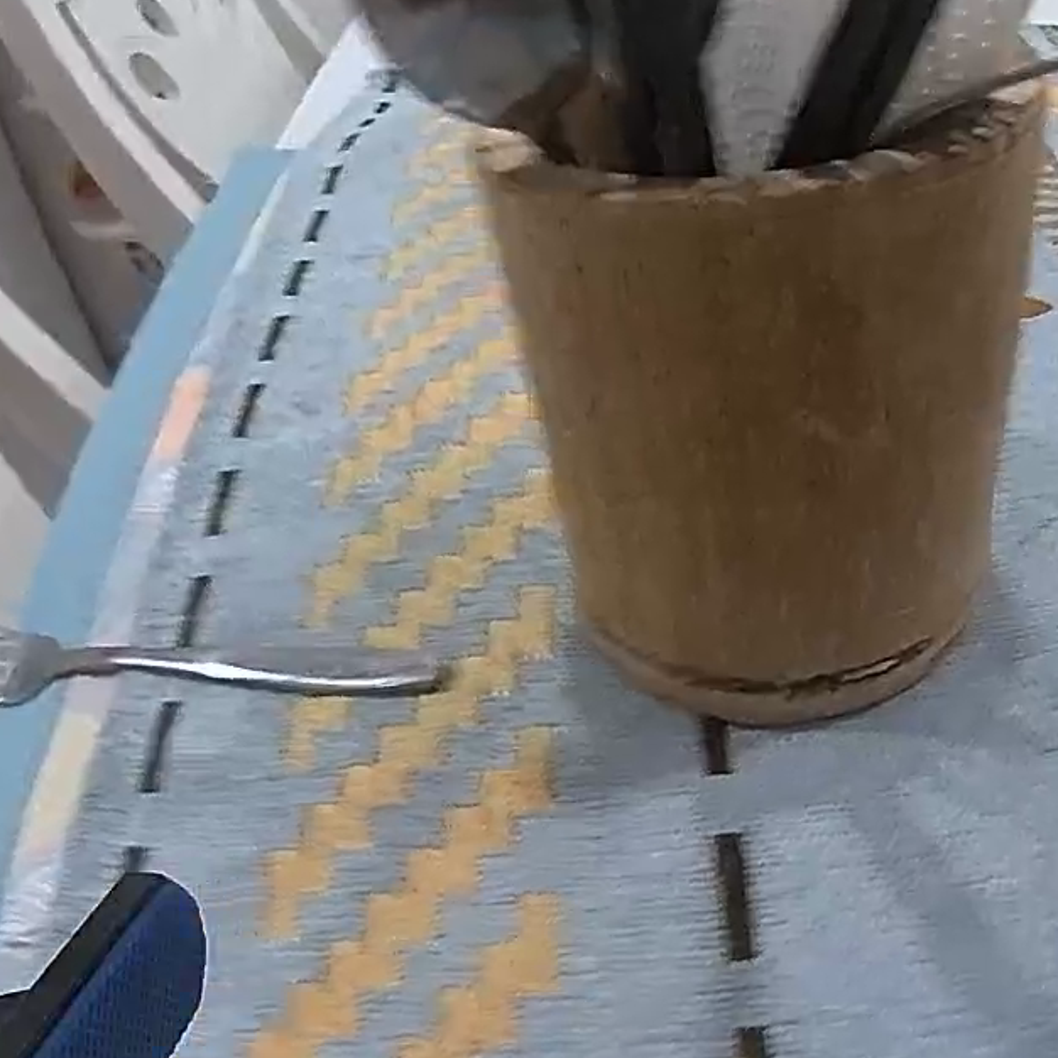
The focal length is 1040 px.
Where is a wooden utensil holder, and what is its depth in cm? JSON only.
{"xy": [766, 369], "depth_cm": 14.8}
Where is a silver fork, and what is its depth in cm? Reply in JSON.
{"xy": [5, 666], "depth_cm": 24.5}
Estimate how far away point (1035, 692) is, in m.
0.21
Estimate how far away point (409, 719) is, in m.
0.22
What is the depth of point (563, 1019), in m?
0.17
